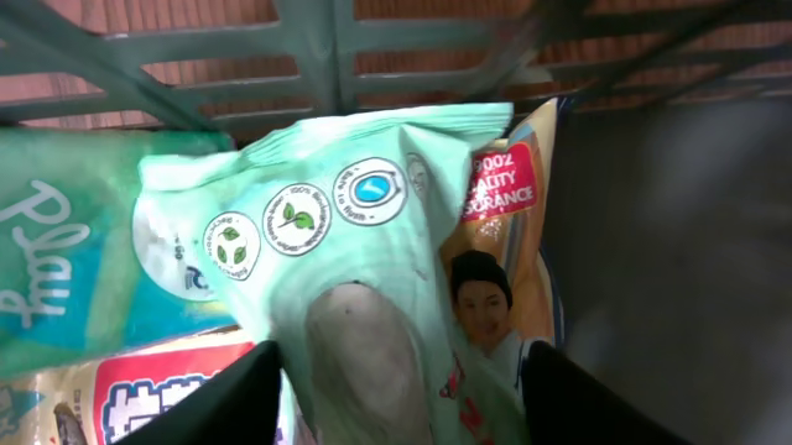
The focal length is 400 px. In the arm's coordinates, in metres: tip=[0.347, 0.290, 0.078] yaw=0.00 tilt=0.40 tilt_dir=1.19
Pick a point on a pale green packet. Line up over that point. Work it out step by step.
Pale green packet: at (319, 210)
Where the gripper would land: (394, 365)
Error right in the image ≈ -0.016 m
Error up in the image ≈ 0.037 m
Image right, in the arm's axes = (cos(yaw), sin(yaw)) = (cos(0.00), sin(0.00)) = (1.000, 0.000)
Image up, in the arm's axes = (-sin(yaw), cos(yaw)) = (0.000, 1.000)
Move = error right × image right + error up × image up = -0.016 × (1.000, 0.000) + 0.037 × (0.000, 1.000) = (-0.016, 0.037) m
Target = tip + move = (0.347, 0.290) + (-0.016, 0.037) = (0.331, 0.327) m
Distance to move = √((-0.016)² + 0.037²) = 0.040 m
Already lined up (within 0.02 m)? 0.040 ≥ 0.02, so no
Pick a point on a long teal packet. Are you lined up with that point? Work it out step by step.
Long teal packet: at (87, 308)
Where the gripper would land: (394, 365)
Error right in the image ≈ -0.068 m
Error up in the image ≈ 0.015 m
Image right, in the arm's axes = (cos(yaw), sin(yaw)) = (cos(0.00), sin(0.00)) = (1.000, 0.000)
Image up, in the arm's axes = (-sin(yaw), cos(yaw)) = (0.000, 1.000)
Move = error right × image right + error up × image up = -0.068 × (1.000, 0.000) + 0.015 × (0.000, 1.000) = (-0.068, 0.015) m
Target = tip + move = (0.347, 0.290) + (-0.068, 0.015) = (0.279, 0.305) m
Distance to move = √((-0.068)² + 0.015²) = 0.070 m
Lined up (within 0.02 m)? 0.070 ≥ 0.02, so no
